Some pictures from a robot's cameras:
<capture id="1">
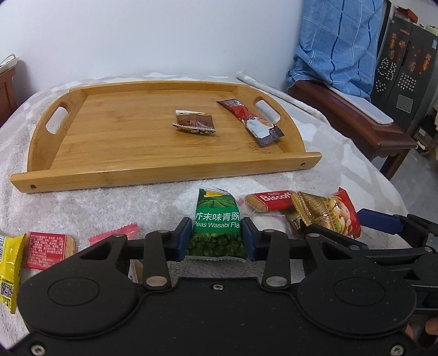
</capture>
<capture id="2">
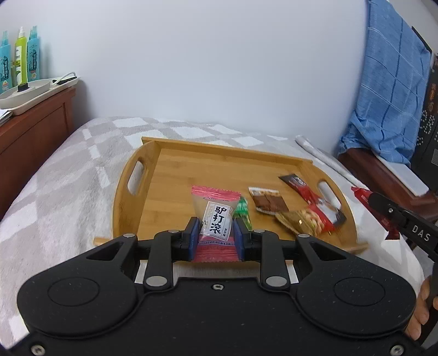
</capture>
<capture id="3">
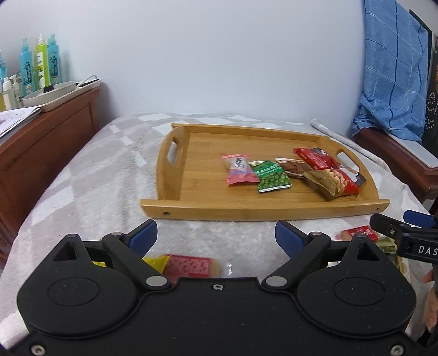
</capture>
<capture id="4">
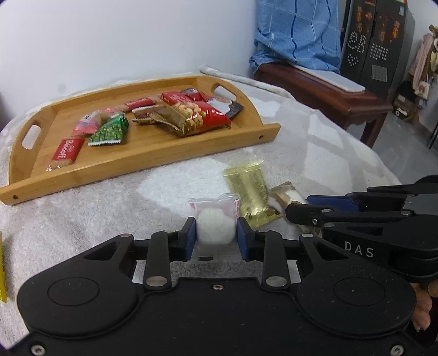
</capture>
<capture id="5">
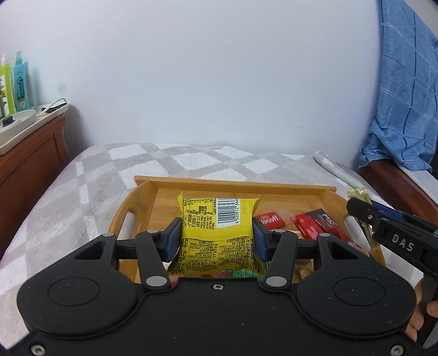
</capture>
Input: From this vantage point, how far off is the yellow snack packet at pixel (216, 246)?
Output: 4.9 in.
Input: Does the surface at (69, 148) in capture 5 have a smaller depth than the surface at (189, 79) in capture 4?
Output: No.
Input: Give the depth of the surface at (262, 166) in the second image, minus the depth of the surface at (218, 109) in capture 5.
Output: -4.6 in.
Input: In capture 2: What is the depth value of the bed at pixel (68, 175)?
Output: 11.9 in.
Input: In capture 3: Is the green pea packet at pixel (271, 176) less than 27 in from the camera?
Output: Yes.
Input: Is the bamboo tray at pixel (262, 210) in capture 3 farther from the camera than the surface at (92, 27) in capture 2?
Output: No.
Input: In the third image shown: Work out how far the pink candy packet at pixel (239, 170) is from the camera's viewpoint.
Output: 11.4 in.
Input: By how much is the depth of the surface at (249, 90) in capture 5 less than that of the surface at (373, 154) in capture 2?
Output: 4.5 in.
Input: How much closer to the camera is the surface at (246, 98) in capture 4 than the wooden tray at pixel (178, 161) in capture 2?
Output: 2.7 in.
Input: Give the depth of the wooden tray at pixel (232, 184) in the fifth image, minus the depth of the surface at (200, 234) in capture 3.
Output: 4.4 in.
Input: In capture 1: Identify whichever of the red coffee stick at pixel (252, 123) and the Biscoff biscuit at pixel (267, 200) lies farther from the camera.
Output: The red coffee stick.
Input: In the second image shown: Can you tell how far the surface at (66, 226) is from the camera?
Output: 8.6 in.
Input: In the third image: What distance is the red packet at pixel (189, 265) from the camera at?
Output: 7.4 in.
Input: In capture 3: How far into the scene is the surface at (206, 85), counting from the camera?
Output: 24.5 in.
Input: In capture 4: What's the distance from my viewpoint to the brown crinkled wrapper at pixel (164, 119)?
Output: 9.5 in.
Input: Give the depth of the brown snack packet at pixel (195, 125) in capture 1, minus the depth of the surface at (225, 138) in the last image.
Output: -12.8 in.
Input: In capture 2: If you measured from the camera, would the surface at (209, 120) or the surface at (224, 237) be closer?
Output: The surface at (224, 237).
